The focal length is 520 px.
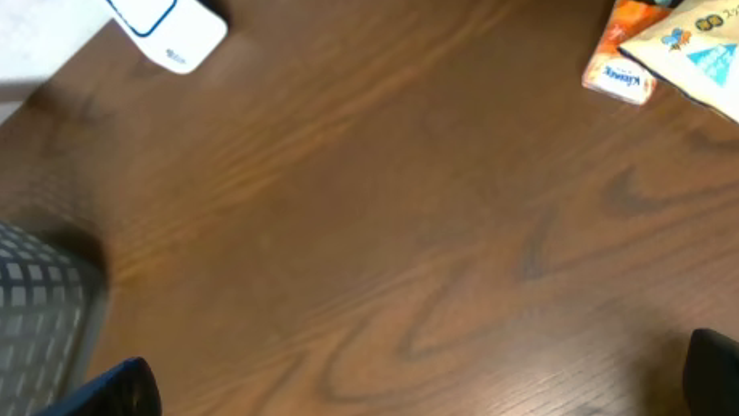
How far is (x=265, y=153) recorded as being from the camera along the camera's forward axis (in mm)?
587

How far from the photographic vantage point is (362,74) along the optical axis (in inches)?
21.28

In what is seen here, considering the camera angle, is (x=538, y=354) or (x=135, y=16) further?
(x=135, y=16)

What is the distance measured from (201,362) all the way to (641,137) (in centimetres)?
50.6

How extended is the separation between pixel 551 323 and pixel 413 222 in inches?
6.07

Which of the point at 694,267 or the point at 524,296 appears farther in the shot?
the point at 524,296

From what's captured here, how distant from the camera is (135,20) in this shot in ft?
1.94

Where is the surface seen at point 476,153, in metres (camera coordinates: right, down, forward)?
(0.100, -0.051, 0.477)

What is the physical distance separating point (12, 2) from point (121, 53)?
0.416 feet

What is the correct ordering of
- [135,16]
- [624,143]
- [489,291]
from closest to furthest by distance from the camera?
[624,143]
[489,291]
[135,16]

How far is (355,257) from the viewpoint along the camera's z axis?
1.718 feet

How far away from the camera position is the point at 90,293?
647mm

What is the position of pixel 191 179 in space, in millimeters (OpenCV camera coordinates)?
(-209, -35, 632)

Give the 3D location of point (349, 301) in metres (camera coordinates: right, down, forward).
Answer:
(-0.019, 0.092, 0.522)

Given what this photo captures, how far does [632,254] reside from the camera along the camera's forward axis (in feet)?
1.34

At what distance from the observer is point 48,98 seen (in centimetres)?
77.2

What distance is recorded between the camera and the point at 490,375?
1.484 ft

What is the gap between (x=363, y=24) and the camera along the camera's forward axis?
1.793 feet

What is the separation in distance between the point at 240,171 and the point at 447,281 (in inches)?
10.74

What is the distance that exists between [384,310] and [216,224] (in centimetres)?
23.1

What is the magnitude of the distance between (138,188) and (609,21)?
0.56m

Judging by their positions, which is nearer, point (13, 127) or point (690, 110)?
point (690, 110)

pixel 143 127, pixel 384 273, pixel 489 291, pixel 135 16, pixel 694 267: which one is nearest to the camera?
pixel 694 267
